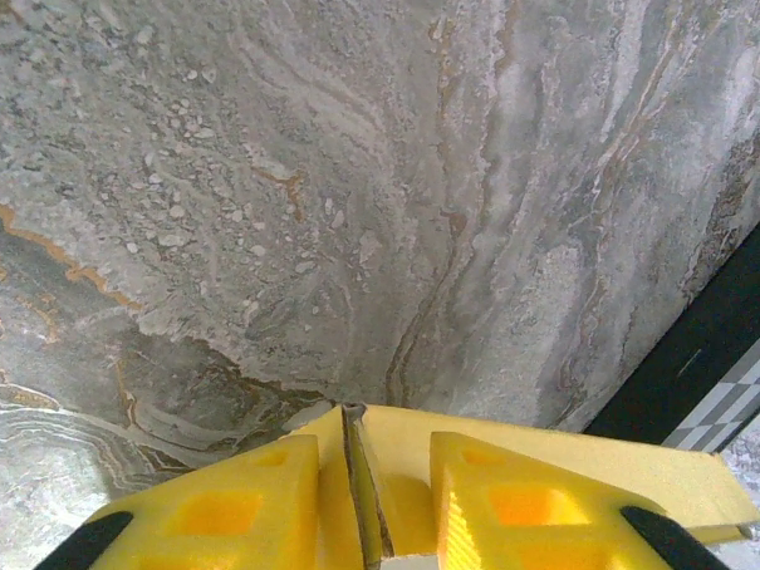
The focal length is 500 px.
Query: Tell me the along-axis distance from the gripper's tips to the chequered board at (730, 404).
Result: 210 millimeters
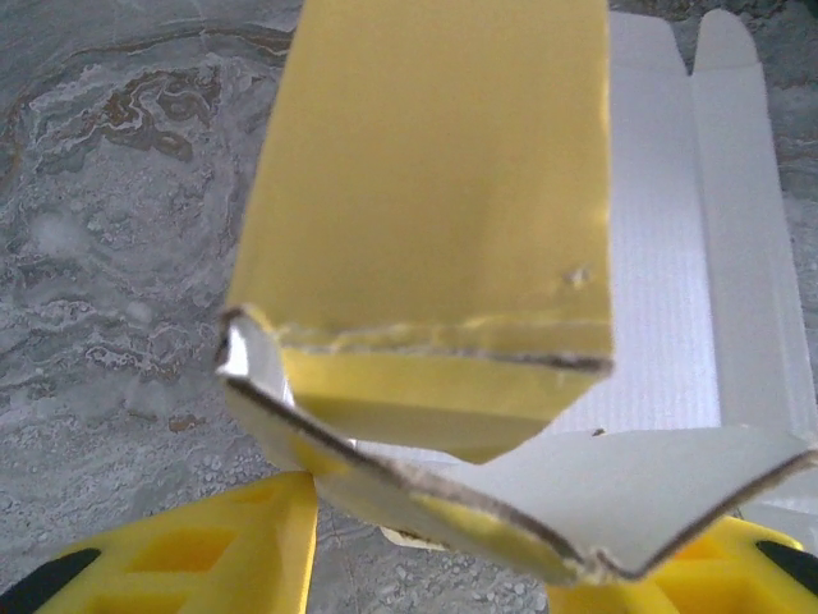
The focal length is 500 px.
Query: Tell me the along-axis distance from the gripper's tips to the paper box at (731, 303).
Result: 113 millimeters
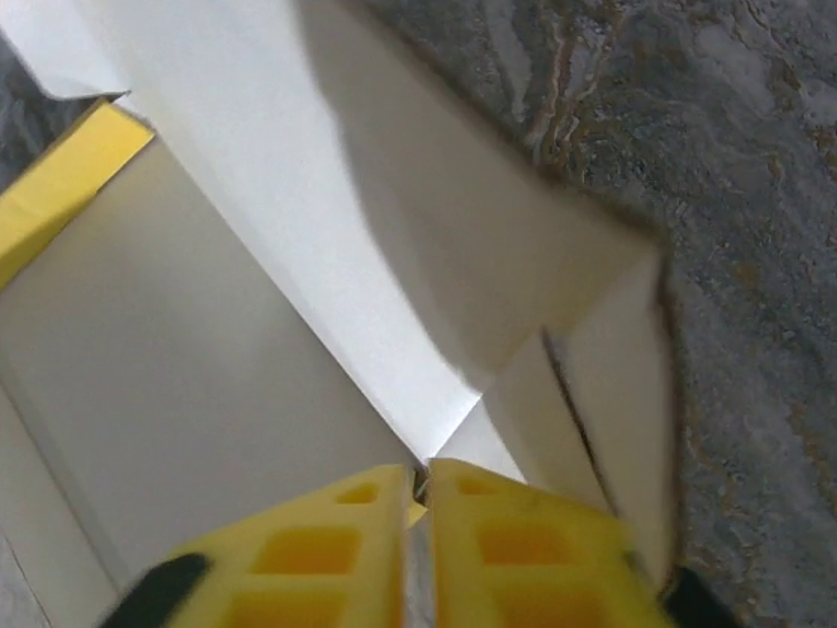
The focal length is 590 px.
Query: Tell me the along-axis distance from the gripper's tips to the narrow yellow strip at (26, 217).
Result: 176 millimeters
